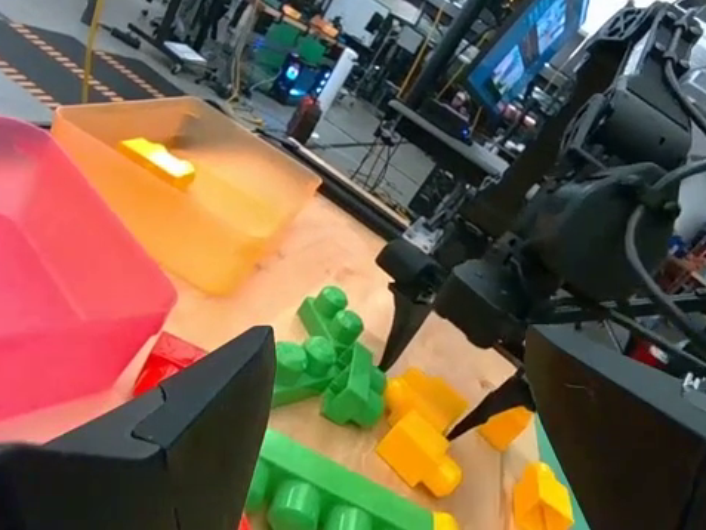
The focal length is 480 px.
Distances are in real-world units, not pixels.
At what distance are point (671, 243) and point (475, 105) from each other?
442.0cm

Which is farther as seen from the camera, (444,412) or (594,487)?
(444,412)

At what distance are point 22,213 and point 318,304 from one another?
0.231 m

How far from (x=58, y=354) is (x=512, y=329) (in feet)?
0.821

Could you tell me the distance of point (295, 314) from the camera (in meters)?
0.436

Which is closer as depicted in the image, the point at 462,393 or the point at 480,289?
the point at 480,289

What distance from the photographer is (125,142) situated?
0.455 meters

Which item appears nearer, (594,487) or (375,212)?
(594,487)

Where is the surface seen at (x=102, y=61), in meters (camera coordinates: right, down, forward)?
(-1.745, -1.419, 3.323)

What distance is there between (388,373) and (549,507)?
165 millimetres

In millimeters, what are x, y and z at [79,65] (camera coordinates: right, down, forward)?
(-1759, -1279, 3058)

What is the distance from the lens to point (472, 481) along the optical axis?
37.7 centimetres

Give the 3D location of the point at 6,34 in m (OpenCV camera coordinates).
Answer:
(-2.070, -1.375, 2.840)

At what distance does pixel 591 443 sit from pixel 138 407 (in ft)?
0.238

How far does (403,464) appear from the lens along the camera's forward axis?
0.343m

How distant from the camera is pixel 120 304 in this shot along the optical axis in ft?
0.930

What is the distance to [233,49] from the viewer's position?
4284 millimetres

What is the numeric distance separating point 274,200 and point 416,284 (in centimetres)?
26.7

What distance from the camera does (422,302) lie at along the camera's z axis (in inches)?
15.44

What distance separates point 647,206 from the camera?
265 millimetres

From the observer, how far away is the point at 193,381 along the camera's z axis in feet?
0.249

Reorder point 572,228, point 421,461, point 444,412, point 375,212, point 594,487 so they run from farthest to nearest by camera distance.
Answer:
point 375,212 → point 444,412 → point 421,461 → point 572,228 → point 594,487

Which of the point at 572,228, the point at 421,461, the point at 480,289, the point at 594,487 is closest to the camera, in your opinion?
the point at 594,487
